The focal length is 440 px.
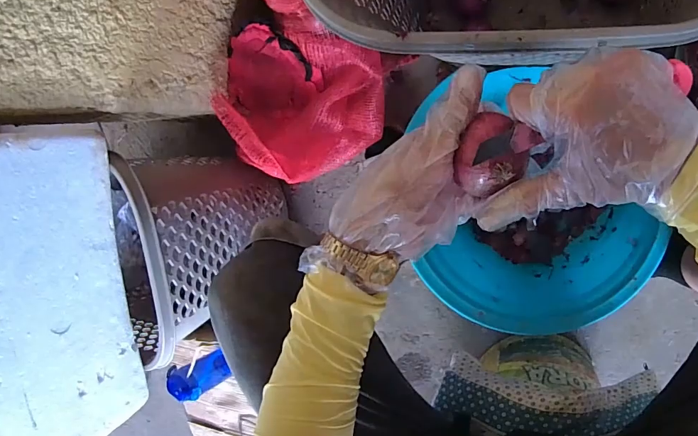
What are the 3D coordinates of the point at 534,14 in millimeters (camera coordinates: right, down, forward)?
(301, -348, 637)

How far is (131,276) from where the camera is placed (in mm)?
893

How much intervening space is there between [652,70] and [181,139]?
0.978 metres

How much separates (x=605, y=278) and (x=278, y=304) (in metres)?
0.487

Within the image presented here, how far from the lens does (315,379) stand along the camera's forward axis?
28.5 centimetres

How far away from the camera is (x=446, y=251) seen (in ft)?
2.258

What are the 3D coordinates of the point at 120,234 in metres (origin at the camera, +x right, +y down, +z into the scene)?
(-0.495, 0.040, 0.850)

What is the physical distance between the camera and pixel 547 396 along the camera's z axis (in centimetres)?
39.8

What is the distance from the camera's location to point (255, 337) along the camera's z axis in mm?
320

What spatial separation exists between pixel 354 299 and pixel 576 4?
64.5 cm

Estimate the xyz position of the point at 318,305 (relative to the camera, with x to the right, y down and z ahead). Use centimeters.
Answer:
(-2.0, 5.6, 28.0)

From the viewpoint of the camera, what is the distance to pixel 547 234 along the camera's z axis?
70.0 centimetres

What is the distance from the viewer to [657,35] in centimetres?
26.6

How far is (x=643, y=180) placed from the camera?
207 millimetres

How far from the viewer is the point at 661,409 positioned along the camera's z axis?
0.305 m
